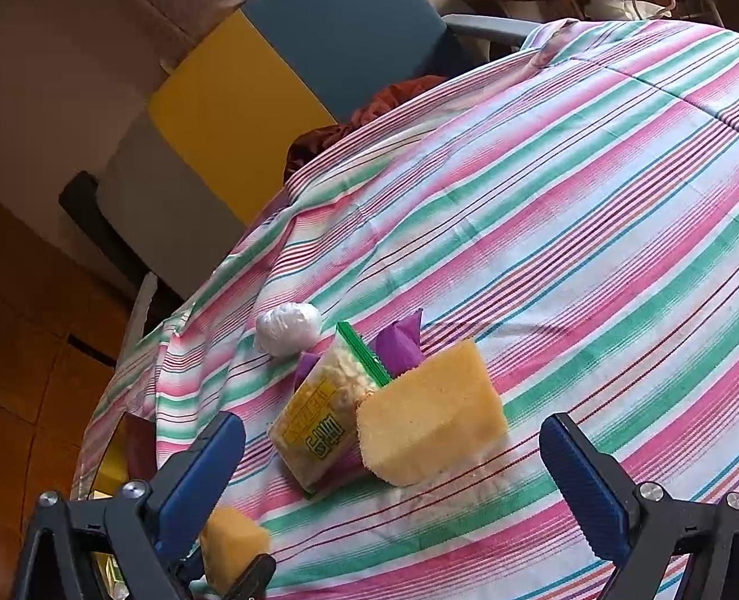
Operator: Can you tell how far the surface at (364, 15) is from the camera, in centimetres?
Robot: 64.3 cm.
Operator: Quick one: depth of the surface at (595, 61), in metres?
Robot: 0.277 m.
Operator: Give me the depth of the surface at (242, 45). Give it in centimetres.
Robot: 66.8 cm.
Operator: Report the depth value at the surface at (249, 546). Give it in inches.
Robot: 7.3 in.
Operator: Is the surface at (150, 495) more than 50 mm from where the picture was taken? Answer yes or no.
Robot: Yes.
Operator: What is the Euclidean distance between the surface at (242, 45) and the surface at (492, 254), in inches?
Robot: 33.2 in.
